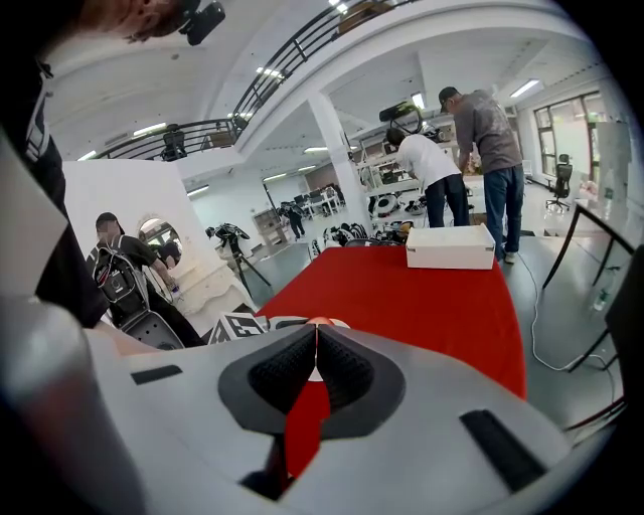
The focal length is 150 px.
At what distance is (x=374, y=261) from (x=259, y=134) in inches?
132.92

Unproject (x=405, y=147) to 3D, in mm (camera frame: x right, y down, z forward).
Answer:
(748, -948, 1086)

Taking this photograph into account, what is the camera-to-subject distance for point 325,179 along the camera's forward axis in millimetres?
5527

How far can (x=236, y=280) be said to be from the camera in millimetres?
1453

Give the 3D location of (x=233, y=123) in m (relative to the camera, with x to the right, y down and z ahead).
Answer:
(-2.301, -3.473, 2.957)

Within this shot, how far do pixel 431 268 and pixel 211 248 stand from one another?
6.614 feet

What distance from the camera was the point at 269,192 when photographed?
4.854m

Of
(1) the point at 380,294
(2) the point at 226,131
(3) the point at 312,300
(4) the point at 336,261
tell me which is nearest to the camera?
(1) the point at 380,294

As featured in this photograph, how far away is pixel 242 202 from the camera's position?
4397 millimetres

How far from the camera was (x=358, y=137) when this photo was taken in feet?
6.054

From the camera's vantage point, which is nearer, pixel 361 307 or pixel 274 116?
pixel 361 307

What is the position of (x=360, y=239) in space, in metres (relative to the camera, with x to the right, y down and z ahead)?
(0.524, -0.186, 1.954)

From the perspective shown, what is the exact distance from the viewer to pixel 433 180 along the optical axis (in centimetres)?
103.5

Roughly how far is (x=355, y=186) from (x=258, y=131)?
7.599 ft

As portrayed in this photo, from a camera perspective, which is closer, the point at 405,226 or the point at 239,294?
the point at 239,294

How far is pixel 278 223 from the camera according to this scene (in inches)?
204.09

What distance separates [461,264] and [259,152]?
4.280 m

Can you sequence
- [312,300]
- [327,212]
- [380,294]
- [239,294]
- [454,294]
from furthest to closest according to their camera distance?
[327,212]
[239,294]
[312,300]
[380,294]
[454,294]

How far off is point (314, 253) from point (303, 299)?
163.4 centimetres

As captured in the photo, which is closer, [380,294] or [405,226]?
[380,294]

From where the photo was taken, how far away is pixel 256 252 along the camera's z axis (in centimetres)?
448.4

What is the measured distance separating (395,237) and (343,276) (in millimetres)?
1733

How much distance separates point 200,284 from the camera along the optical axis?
46.89 inches
